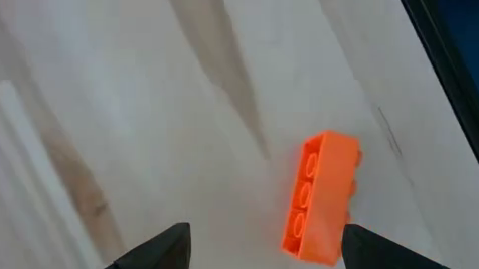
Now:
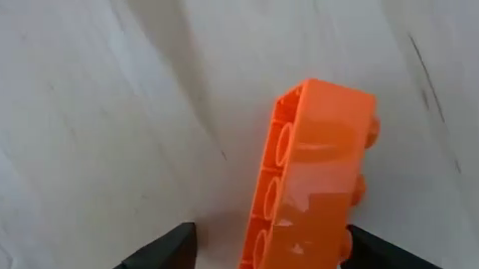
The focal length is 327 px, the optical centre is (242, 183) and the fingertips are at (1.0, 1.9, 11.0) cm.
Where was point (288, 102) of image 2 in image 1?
[314, 143]
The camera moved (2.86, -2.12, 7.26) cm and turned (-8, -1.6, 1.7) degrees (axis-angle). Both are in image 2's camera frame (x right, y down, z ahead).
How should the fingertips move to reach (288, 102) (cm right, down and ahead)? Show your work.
Match in image 1: (314, 143)
Lens distortion: small
Corrected for the turn = (314, 143) rotated by (8, 1.6, -1.7) degrees = (324, 93)
Parallax in x = 324 - 288 = 36 px
Pixels from centre = 324 - 242 = 82 px
Depth = (focal length * move right - pixels from centre * move ahead) / parallax = (327 * 2.86 - 82 * 7.26) / 36 = (935.22 - 595.32) / 36 = 339.9 / 36 = 9.4 cm
Right of the camera = (x - centre x) * depth / focal length = (288 - 242) * 9.4 / 327 = 1.3 cm
Down from the camera = (y - centre y) * depth / focal length = (102 - 183) * 9.4 / 327 = -2.3 cm
Offset = (right, down, depth) - fingertips = (1.3, -2.3, 9.4) - (1.0, 1.9, 11.0) = (0.3, -4.2, -1.6) cm
If I closed now, would that point be between the fingertips? no
